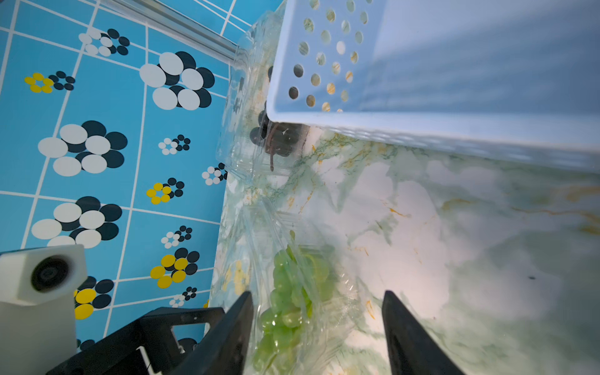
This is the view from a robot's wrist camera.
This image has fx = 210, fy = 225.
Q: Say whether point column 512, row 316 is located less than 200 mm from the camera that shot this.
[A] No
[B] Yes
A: [B] Yes
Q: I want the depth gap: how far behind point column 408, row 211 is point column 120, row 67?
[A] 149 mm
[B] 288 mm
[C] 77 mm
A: [B] 288 mm
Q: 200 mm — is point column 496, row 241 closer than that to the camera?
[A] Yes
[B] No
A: [A] Yes
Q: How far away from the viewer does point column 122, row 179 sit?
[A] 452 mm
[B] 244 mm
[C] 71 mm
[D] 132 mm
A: [A] 452 mm
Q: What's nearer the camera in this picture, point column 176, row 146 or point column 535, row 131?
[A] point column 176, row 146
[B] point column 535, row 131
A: [B] point column 535, row 131
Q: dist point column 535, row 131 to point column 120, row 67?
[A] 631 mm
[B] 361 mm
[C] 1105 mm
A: [A] 631 mm
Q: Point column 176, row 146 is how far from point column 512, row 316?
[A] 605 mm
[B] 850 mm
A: [A] 605 mm
